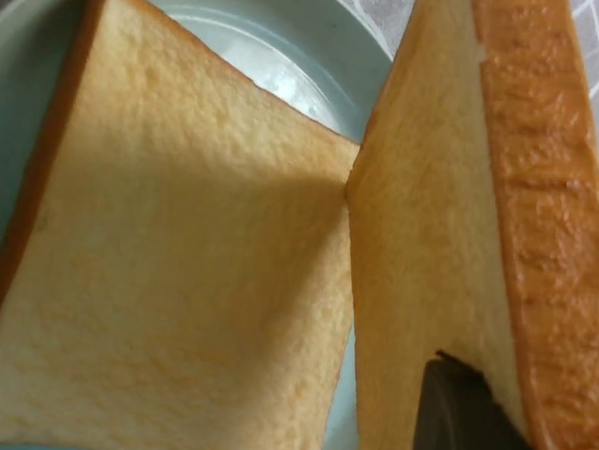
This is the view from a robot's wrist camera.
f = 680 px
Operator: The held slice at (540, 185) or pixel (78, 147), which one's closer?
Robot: I'd say the held slice at (540, 185).
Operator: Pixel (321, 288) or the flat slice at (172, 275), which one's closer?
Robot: I'd say the flat slice at (172, 275).
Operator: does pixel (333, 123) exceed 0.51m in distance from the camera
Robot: No
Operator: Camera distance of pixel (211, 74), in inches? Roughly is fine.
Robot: Estimated at 7in.
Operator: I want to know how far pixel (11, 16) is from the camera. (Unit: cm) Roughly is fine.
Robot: About 16cm.
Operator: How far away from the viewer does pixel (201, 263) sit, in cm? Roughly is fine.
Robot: 18cm, roughly.
